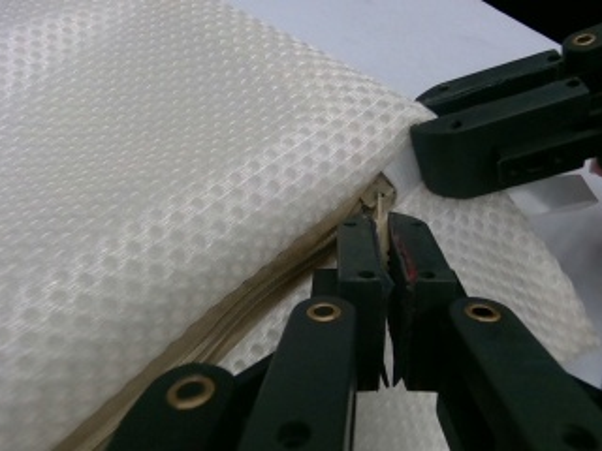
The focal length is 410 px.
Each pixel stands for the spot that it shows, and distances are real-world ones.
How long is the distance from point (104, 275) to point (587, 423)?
103 millimetres

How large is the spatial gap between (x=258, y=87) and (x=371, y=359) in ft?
0.275

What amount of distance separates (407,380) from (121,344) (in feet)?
0.196

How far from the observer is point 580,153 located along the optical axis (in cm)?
9.9

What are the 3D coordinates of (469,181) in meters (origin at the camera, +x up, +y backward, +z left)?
(0.013, -0.112, -0.048)

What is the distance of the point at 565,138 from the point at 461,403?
0.074 metres

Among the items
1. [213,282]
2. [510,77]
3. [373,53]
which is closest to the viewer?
[213,282]

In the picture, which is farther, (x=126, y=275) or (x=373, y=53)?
(x=373, y=53)

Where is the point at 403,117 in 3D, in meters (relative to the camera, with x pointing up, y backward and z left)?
(0.031, -0.116, -0.030)

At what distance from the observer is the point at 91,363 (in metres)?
0.088

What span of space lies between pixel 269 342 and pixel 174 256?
34 millimetres

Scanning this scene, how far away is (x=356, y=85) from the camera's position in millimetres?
104

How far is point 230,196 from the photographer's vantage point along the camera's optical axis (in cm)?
10.2

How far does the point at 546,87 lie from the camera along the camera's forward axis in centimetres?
10.5

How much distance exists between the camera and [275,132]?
102 mm

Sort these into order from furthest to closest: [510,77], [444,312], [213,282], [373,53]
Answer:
[373,53], [510,77], [213,282], [444,312]

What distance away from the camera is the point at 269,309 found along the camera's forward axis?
0.100m

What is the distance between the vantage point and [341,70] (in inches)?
4.37

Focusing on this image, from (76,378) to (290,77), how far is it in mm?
90

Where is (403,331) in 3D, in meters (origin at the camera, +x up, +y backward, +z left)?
(-0.020, -0.077, -0.020)

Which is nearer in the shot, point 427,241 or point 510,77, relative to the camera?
point 427,241

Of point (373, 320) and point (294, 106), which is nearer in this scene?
point (373, 320)

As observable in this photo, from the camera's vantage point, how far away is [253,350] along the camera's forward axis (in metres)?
0.095
